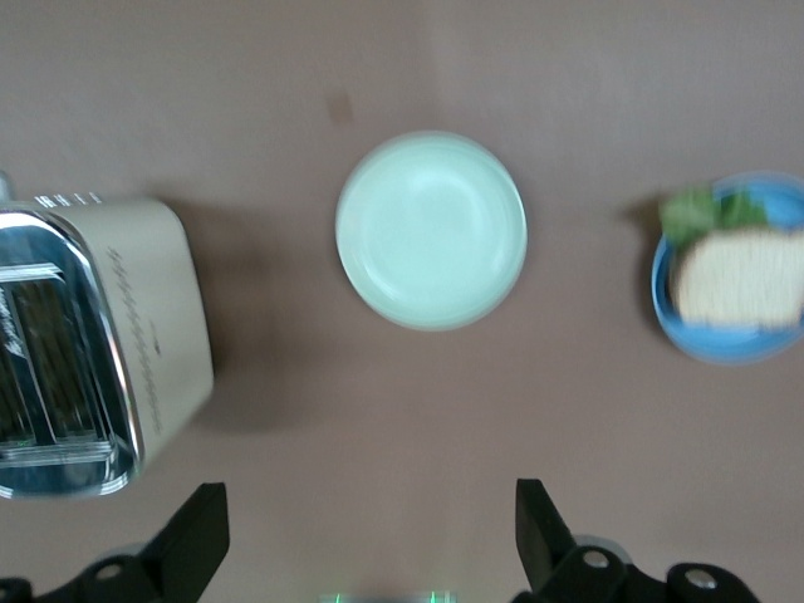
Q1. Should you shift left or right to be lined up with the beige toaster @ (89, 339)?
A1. left

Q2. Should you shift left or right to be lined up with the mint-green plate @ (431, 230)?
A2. right

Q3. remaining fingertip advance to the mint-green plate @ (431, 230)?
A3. 37.8 cm

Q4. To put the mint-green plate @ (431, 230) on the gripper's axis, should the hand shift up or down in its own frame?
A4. up

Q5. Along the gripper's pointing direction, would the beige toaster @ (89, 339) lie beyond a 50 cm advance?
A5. no

